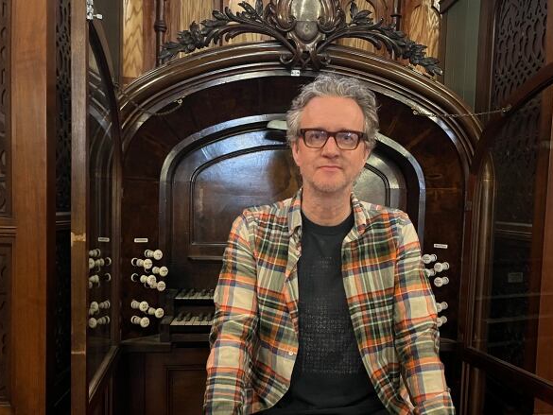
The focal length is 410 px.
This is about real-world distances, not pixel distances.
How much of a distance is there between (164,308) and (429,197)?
4.99 feet

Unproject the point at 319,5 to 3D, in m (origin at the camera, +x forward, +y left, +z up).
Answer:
(1.78, -0.19, 0.88)

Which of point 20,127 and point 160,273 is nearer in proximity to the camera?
point 20,127

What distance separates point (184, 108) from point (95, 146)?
74cm

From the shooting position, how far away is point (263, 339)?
1175mm

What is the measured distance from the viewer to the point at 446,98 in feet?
6.22

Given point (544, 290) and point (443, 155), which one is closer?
point (544, 290)

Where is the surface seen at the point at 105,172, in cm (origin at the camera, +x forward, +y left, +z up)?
(167, 66, 14)

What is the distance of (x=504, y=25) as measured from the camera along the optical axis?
1.95 metres

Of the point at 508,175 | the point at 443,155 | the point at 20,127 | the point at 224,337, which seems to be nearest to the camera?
the point at 224,337

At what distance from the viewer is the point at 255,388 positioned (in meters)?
1.18

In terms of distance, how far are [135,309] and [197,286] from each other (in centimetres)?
34

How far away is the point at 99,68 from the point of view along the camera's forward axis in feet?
4.76

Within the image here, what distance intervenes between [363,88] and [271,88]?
0.96 m

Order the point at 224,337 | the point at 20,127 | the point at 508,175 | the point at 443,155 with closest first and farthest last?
the point at 224,337
the point at 20,127
the point at 508,175
the point at 443,155

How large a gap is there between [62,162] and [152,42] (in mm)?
1195

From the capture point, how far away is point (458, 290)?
2.12 metres

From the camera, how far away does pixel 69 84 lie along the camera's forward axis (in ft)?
5.36

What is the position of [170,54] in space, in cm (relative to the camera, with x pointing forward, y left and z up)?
(185, 46, 67)

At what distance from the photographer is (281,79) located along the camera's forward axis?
2.02m

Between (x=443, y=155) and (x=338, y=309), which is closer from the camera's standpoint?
(x=338, y=309)

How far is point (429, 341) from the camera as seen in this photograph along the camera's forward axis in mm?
1102

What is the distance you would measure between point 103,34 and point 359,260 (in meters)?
1.16
